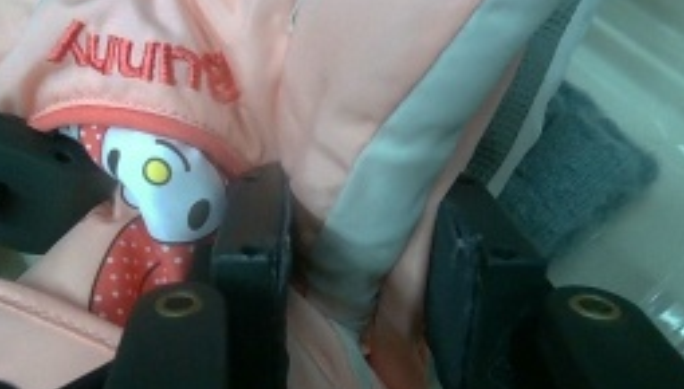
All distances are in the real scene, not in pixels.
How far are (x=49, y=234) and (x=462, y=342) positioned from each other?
6.3 cm

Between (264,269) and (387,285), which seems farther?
(387,285)

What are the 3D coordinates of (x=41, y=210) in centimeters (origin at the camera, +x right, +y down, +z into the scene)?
(-4.4, 0.2, 8.2)

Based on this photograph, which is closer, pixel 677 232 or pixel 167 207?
pixel 167 207

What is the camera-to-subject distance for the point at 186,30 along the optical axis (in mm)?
91

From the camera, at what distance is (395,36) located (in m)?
0.080

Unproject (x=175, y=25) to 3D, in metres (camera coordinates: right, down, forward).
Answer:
(-0.026, -0.027, 0.090)

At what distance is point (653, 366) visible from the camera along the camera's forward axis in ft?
0.210

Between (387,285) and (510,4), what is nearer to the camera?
(510,4)

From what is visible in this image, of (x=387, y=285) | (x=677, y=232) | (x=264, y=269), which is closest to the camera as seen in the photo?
(x=264, y=269)

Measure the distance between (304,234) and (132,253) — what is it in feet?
0.089

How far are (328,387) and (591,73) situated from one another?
153 mm

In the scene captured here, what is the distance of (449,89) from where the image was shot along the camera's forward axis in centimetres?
8.2

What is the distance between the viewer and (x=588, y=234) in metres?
0.174

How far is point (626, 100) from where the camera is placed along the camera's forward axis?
0.194 metres

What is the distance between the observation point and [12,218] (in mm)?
81

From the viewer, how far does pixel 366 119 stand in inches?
3.32

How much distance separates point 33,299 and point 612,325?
0.262 feet

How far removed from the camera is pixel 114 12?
0.087m

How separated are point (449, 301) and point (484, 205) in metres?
0.016

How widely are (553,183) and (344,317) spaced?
3.62 inches

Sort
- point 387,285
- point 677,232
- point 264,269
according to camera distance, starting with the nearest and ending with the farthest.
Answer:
point 264,269, point 387,285, point 677,232

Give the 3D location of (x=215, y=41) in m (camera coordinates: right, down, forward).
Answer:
(-0.021, -0.025, 0.094)
